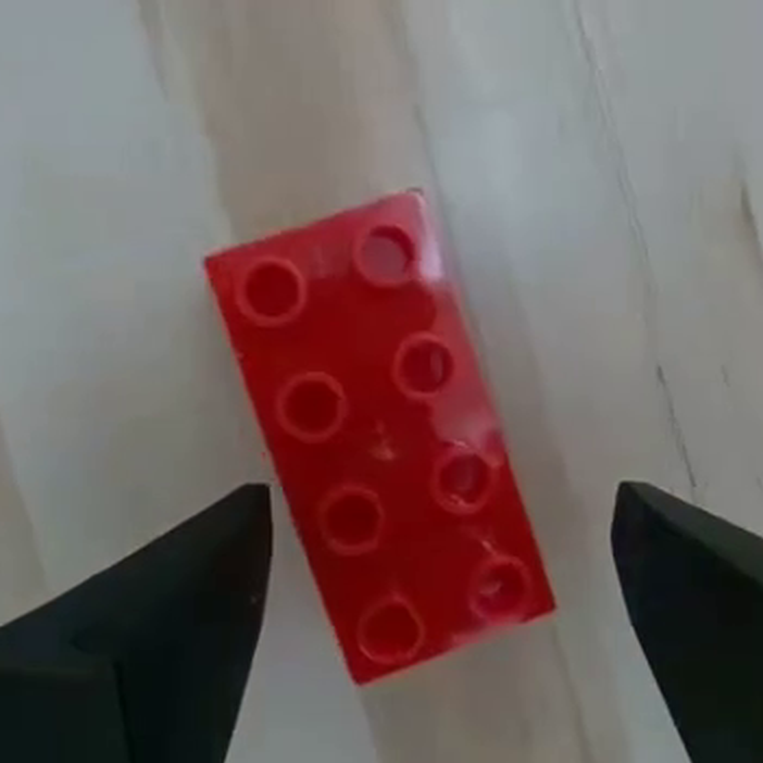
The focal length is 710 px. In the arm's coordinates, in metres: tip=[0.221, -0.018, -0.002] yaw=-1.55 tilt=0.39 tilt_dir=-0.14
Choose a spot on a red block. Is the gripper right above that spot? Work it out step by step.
Red block: pixel (381, 438)
Going straight down, the gripper lands at: (447, 513)
Error right in the picture: about -0.012 m
Error up in the picture: about 0.013 m
Picture right, in the arm's axes = (cos(yaw), sin(yaw)) = (cos(-1.55), sin(-1.55)) = (0.021, -1.000)
Picture up, in the arm's axes = (-sin(yaw), cos(yaw)) = (1.000, 0.021)
Move = error right * picture right + error up * picture up = -0.012 * (0.021, -1.000) + 0.013 * (1.000, 0.021) = (0.013, 0.012) m
Target = tip + move = (0.221, -0.018) + (0.013, 0.012) = (0.234, -0.006) m
Length of the move = sqrt(0.013^2 + 0.012^2) = 0.018 m
Lined up (within 0.02 m)? 0.018 < 0.02, so yes
